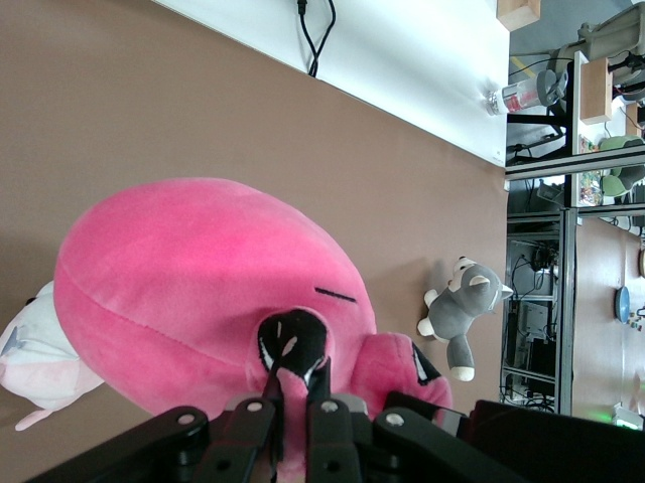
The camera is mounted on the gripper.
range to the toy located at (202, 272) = 17 centimetres
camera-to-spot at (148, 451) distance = 10 centimetres
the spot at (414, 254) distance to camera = 90 centimetres
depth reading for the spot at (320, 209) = 72 centimetres
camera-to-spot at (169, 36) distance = 55 centimetres
